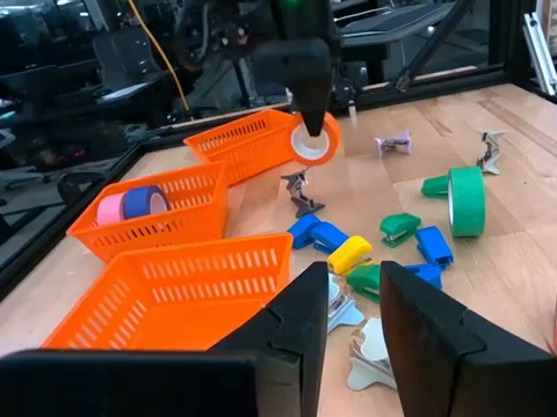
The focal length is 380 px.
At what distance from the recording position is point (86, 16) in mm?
2867

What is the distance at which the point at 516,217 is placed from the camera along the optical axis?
0.334 m

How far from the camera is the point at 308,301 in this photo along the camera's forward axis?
3.00 inches

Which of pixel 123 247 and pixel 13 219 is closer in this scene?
pixel 123 247

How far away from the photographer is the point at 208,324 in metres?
0.312

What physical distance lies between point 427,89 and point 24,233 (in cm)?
297.6

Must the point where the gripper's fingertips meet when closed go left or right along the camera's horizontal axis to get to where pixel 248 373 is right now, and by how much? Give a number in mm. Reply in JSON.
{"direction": "left", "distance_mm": 24}

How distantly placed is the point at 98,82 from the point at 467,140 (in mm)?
2462

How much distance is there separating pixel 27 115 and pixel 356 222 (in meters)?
2.416

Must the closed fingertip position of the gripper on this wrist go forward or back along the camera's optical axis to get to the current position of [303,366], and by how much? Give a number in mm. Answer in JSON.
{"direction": "back", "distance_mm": 49}

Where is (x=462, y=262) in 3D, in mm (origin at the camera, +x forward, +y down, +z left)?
(302, 46, -155)

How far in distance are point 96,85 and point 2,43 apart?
0.934 meters

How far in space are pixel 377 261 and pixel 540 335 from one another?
0.451 ft

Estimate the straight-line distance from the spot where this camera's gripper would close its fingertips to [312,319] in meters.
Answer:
0.041

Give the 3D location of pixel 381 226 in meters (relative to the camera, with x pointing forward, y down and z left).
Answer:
(0.351, 0.017, -0.098)

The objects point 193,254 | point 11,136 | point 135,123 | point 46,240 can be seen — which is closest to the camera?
point 193,254

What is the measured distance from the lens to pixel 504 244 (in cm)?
30.7

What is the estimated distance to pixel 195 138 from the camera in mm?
591

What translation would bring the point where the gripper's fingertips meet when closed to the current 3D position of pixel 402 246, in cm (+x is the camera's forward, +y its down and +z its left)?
(23.3, 1.5, -9.4)

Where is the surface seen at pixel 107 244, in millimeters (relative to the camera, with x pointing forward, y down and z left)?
(403, 38, 174)

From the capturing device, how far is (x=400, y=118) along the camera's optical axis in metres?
0.633

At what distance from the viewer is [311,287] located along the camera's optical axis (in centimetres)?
8.4

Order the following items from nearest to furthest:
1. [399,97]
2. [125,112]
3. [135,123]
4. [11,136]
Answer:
[399,97] < [125,112] < [135,123] < [11,136]

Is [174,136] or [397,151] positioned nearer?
[397,151]

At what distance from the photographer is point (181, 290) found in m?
0.332

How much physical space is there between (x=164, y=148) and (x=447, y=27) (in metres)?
0.588

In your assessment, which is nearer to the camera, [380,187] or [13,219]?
[380,187]
